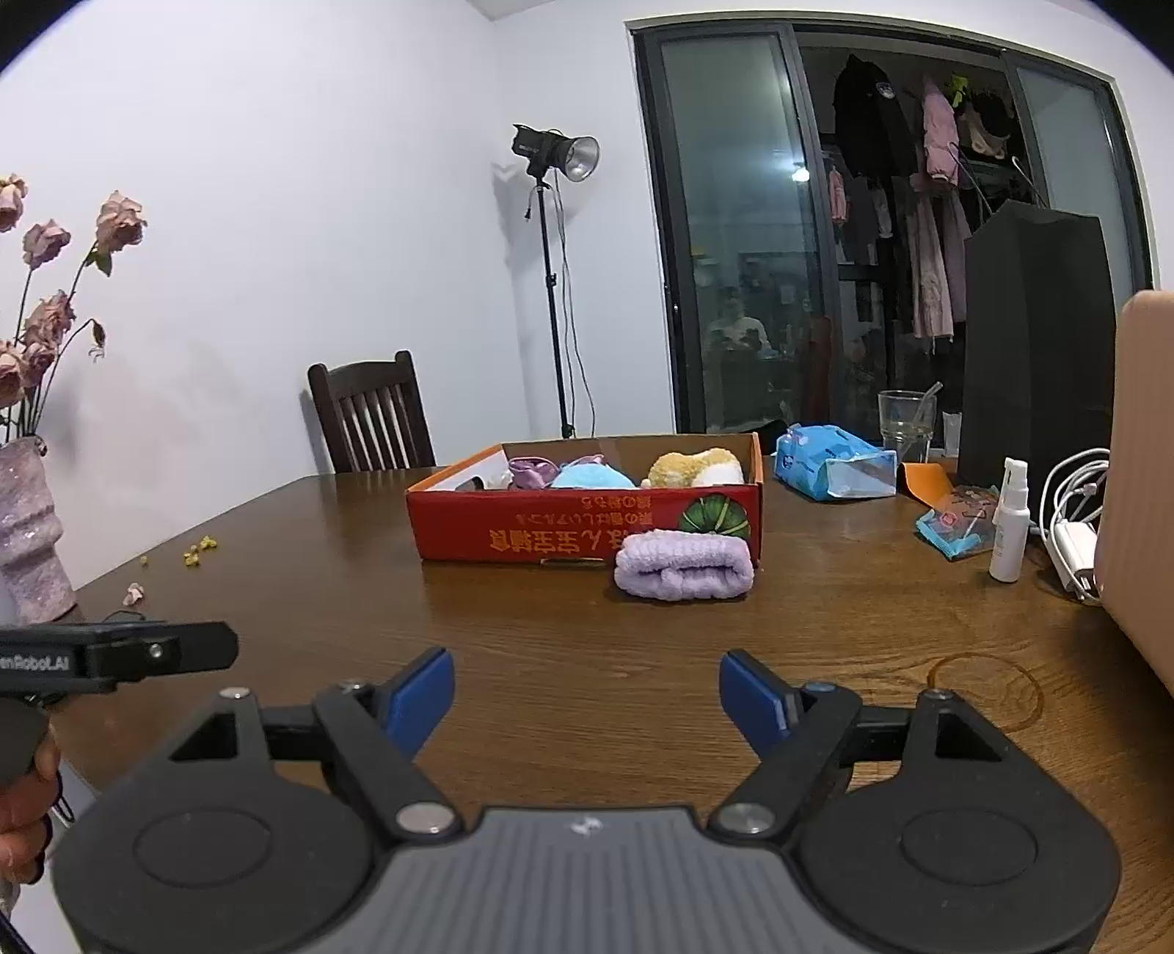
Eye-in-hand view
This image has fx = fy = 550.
1. Work out how long the lavender knit cloth is.
Around 0.101 meters.
2. Which of the lavender knit cloth and the orange-rimmed cardboard box is at the greater distance from the camera?
The orange-rimmed cardboard box.
3. Tell me the distance from the viewpoint to the spray bottle.
Around 0.329 meters.
4. Tell me the distance between the camera and the black bag at (1041, 356).
Around 0.353 meters.
